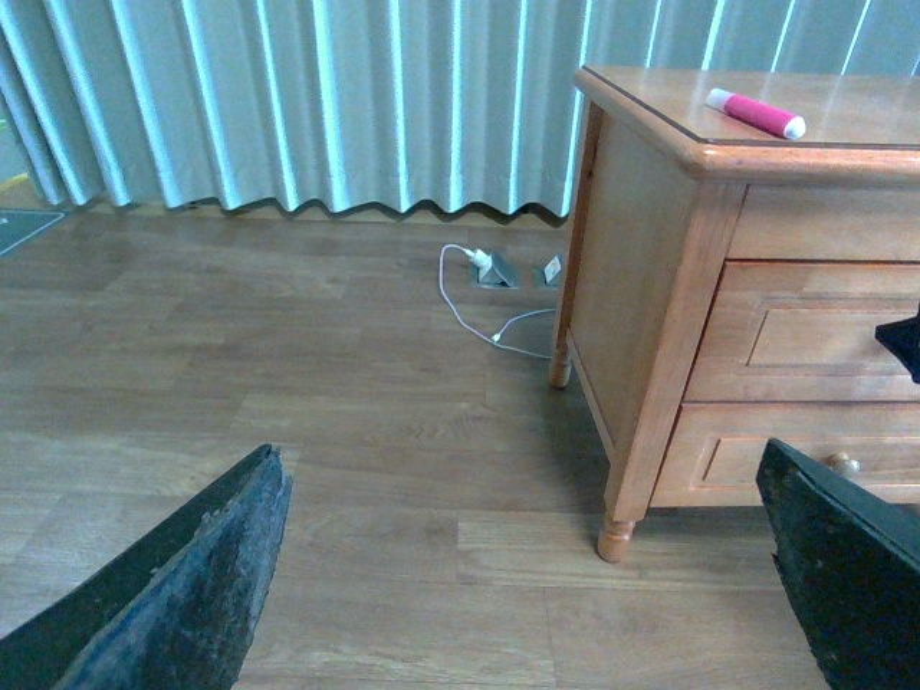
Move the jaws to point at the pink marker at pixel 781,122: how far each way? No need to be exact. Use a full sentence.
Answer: Aiming the tool tip at the pink marker at pixel 781,122 without moving forward requires 227 mm right and 8 mm up.
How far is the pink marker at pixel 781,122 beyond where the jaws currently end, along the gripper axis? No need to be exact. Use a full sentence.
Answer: Measured along the approach axis, the fingertips are short of the pink marker at pixel 781,122 by 366 mm.
